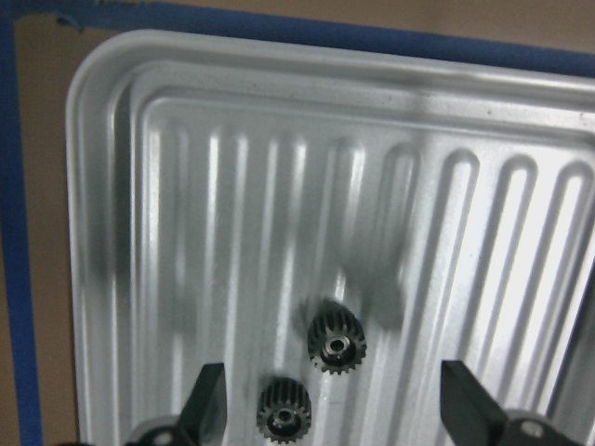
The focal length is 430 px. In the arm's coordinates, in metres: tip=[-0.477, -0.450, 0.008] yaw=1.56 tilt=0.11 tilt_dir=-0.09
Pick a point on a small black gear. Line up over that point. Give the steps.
Small black gear: pixel (284, 415)
Spot straight below the gripper: (331, 378)
Error right in the image ~ -0.018 m
Error up in the image ~ -0.019 m
Image right, in the arm's axes = (cos(yaw), sin(yaw)) = (cos(1.56), sin(1.56)) = (0.011, 1.000)
Image up, in the arm's axes = (-sin(yaw), cos(yaw)) = (-1.000, 0.011)
Move = error right * image right + error up * image up = -0.018 * (0.011, 1.000) + (-0.019) * (-1.000, 0.011) = (0.019, -0.018) m
Goal = tip + move = (-0.477, -0.450) + (0.019, -0.018) = (-0.458, -0.468) m
Distance to move = sqrt(0.019**2 + (-0.018)**2) = 0.026 m
Lined up to begin with (within 0.02 m)? 0.026 >= 0.02, so no
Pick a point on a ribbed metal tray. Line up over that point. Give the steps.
Ribbed metal tray: pixel (255, 181)
Spot straight below the gripper: (331, 378)
Error right in the image ~ -0.025 m
Error up in the image ~ 0.074 m
Image right, in the arm's axes = (cos(yaw), sin(yaw)) = (cos(1.56), sin(1.56)) = (0.011, 1.000)
Image up, in the arm's axes = (-sin(yaw), cos(yaw)) = (-1.000, 0.011)
Move = error right * image right + error up * image up = -0.025 * (0.011, 1.000) + 0.074 * (-1.000, 0.011) = (-0.074, -0.024) m
Goal = tip + move = (-0.477, -0.450) + (-0.074, -0.024) = (-0.551, -0.474) m
Distance to move = sqrt((-0.074)**2 + (-0.024)**2) = 0.078 m
Lined up to begin with (within 0.02 m)? 0.078 >= 0.02, so no
